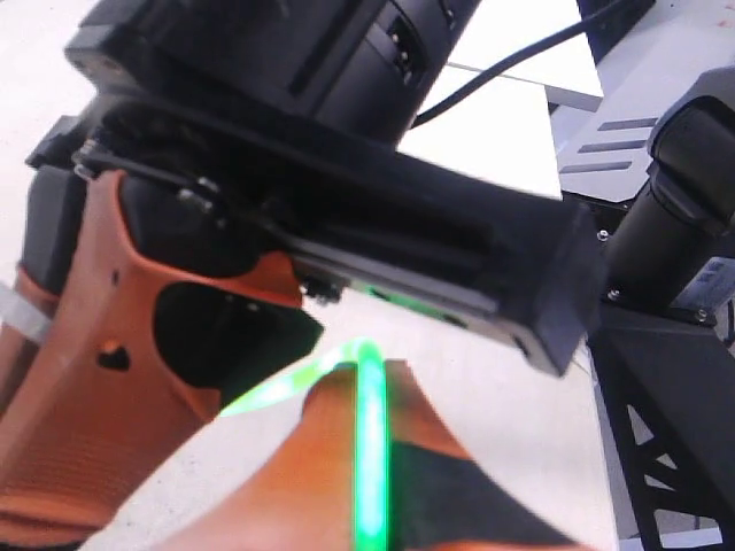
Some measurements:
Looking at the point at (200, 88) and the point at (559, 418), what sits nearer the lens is the point at (200, 88).
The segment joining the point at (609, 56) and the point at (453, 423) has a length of 92.3 centimetres.
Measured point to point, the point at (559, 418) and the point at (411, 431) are 32.1 centimetres apart.
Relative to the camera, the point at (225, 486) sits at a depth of 31.2 centimetres.
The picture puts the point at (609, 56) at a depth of 105.2 centimetres.
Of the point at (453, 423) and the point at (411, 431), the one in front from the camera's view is the point at (411, 431).
